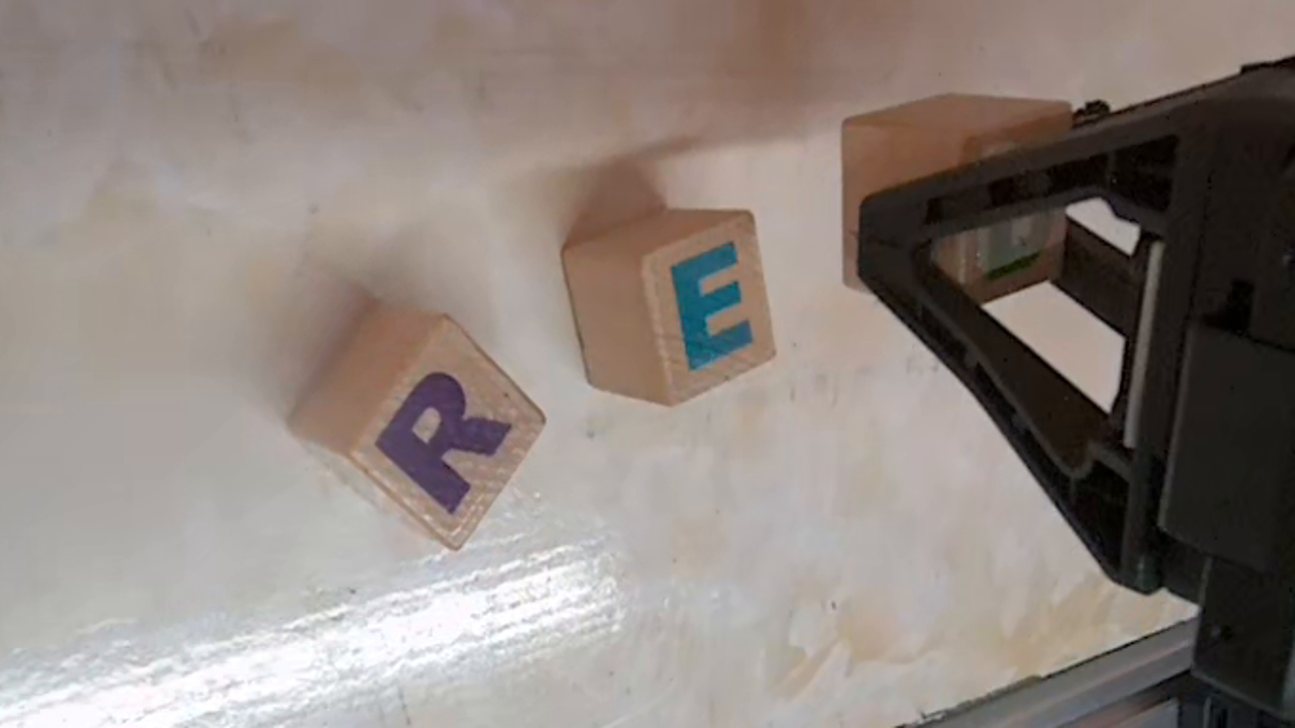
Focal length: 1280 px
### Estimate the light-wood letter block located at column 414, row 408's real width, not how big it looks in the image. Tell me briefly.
Around 3.7 centimetres across.

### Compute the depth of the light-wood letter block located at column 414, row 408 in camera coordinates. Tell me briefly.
22.1 centimetres, roughly.

